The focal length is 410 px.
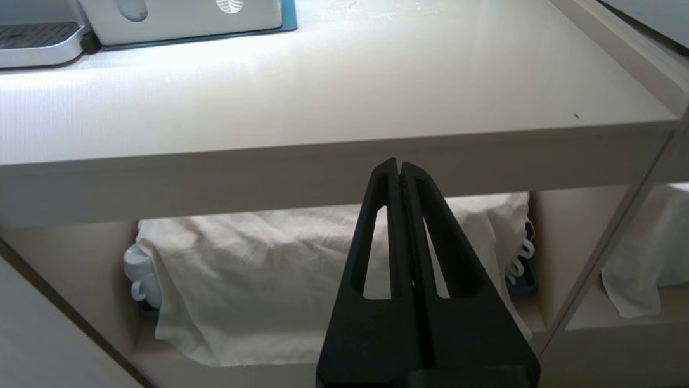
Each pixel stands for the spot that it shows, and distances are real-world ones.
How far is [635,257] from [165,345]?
3.018 ft

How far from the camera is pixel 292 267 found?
29.56 inches

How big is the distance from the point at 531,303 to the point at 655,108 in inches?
18.96

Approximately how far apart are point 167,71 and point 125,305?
1.503 ft

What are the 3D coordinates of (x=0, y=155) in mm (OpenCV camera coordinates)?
(-362, -40, 449)

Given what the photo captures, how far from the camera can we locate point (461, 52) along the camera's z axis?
0.550 metres

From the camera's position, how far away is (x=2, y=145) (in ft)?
1.516

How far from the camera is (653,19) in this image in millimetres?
541

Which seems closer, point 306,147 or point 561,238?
point 306,147

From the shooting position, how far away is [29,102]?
52.9 centimetres

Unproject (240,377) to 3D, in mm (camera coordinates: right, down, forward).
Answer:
(-207, 369, 835)

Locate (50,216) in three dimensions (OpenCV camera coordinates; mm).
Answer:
(-343, 26, 495)

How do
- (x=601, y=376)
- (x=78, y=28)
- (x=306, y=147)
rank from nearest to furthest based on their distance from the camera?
(x=306, y=147) → (x=78, y=28) → (x=601, y=376)

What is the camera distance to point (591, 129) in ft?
1.381

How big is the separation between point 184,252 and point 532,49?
25.74 inches

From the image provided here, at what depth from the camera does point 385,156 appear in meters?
0.437

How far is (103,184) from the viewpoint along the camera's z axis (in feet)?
1.497

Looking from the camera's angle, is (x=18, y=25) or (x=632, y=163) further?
(x=18, y=25)

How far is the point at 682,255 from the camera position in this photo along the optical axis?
29.08 inches

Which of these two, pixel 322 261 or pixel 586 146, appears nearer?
pixel 586 146

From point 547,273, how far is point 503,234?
0.407 feet

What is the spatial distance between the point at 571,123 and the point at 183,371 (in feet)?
2.633

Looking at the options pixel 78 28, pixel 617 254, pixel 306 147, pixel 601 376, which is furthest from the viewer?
pixel 601 376
